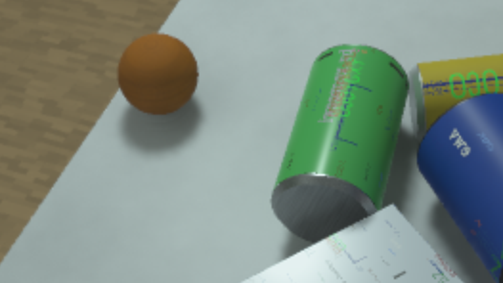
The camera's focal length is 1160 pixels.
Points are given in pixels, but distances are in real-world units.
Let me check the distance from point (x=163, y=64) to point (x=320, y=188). approximately 162mm
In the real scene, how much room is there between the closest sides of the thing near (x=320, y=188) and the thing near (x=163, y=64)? approximately 79mm
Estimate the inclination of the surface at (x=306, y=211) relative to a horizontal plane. approximately 90 deg
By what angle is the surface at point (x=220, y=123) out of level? approximately 0 deg
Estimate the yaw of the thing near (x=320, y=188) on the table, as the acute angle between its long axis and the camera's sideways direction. approximately 76 deg
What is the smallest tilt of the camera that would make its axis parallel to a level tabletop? approximately 47 deg
